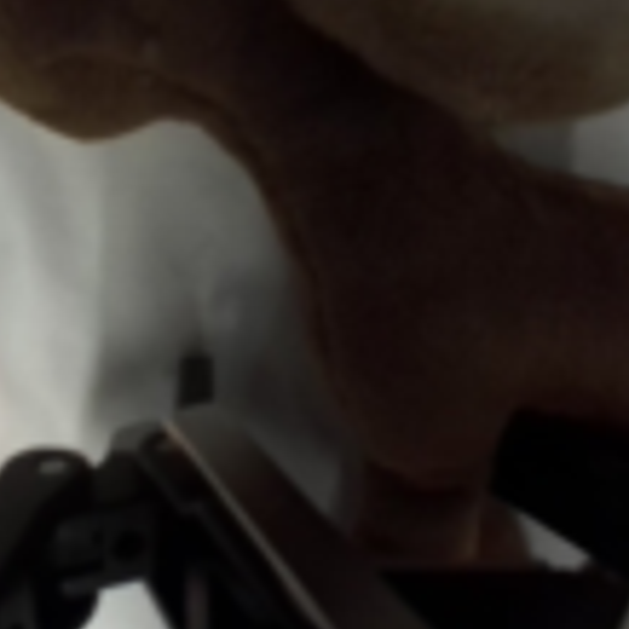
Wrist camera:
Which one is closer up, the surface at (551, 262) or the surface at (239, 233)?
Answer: surface at (551, 262)
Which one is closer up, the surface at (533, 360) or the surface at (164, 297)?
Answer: surface at (533, 360)
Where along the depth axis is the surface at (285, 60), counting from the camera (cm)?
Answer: 11.5
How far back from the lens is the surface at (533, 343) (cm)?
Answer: 12.2
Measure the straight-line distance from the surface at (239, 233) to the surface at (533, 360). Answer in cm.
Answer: 6.2
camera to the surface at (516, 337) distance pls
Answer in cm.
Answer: 12.2
